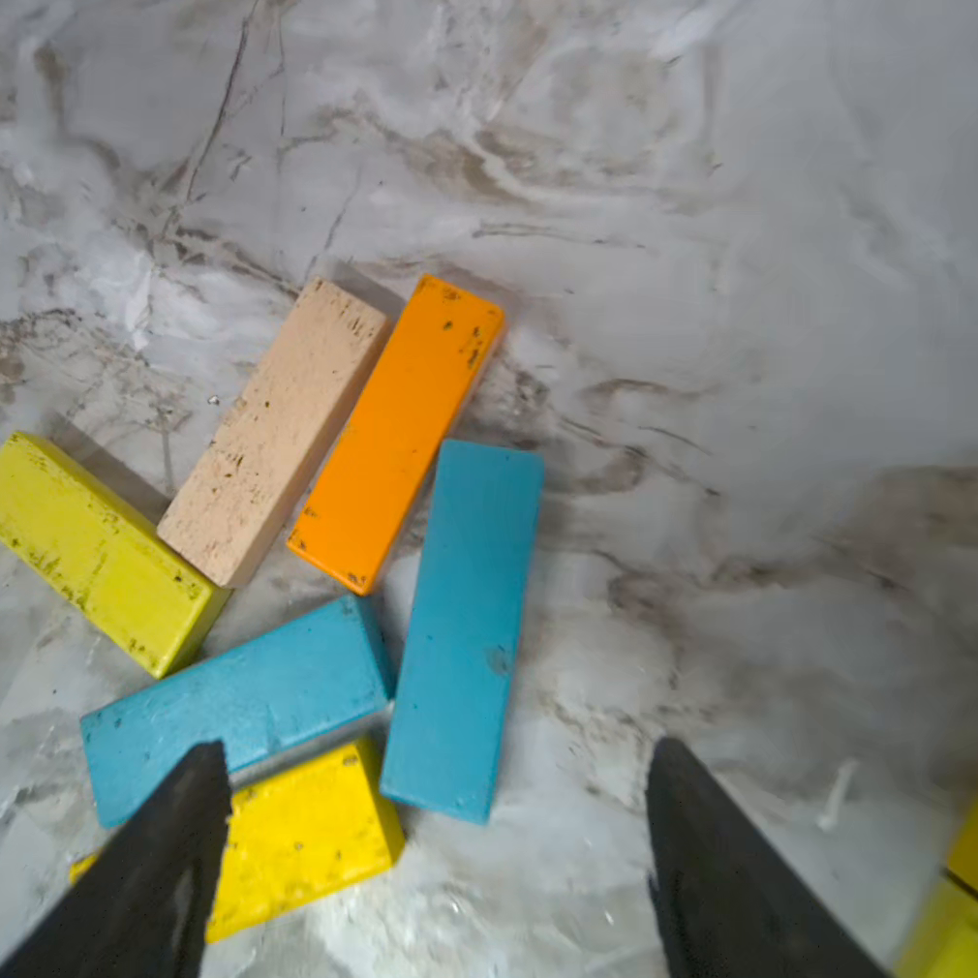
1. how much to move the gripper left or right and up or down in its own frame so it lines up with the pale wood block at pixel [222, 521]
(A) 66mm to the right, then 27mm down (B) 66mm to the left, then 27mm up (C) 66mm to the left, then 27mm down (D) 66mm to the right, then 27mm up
C
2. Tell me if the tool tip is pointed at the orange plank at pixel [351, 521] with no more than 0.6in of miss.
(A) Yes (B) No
B
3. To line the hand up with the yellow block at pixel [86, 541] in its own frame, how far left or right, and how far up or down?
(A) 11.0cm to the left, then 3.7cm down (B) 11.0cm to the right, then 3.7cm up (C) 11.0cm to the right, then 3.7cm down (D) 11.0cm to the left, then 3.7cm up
A
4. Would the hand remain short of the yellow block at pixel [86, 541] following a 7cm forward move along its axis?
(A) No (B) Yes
B
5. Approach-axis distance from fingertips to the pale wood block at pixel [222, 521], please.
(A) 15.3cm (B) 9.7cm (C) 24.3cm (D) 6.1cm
B
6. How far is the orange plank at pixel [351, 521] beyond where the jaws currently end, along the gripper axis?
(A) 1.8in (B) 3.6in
B
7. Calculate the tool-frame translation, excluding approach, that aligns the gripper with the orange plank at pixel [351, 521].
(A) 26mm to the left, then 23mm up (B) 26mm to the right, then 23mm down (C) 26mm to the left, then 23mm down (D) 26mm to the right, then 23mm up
C
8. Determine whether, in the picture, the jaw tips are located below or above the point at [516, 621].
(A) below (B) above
A
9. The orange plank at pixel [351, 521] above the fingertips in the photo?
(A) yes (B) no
A
